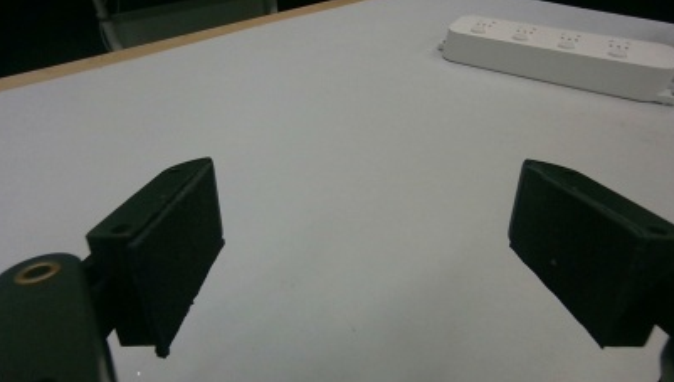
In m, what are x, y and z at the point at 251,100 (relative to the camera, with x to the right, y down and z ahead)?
(-0.083, -0.088, 0.356)

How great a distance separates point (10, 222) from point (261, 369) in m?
0.20

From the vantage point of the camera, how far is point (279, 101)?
353mm

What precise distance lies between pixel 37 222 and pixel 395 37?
0.44 metres

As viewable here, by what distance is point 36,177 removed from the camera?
26.7 cm

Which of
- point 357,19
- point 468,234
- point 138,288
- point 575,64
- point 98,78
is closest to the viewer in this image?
point 138,288

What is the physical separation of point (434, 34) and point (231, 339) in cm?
48.0

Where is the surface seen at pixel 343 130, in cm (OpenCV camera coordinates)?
(0.6, -5.1, 30.7)

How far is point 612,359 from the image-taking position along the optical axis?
15.5 cm

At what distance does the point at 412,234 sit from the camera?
21.4 cm

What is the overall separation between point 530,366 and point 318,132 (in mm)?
220

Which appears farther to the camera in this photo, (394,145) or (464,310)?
(394,145)

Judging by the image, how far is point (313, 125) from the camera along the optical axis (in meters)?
0.32

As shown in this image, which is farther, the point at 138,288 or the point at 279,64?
the point at 279,64

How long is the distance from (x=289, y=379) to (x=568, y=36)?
1.395 feet

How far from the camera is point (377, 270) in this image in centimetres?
19.5

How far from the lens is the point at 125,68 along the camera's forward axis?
42.6 centimetres

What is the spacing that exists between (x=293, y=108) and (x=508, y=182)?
19.6 centimetres

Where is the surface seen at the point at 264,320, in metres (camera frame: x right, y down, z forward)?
(-0.035, 0.062, 0.174)

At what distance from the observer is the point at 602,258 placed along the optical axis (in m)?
0.07

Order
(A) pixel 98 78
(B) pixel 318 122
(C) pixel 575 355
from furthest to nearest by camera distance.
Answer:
(A) pixel 98 78
(B) pixel 318 122
(C) pixel 575 355

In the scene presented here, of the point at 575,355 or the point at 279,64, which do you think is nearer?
the point at 575,355

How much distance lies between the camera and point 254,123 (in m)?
0.32
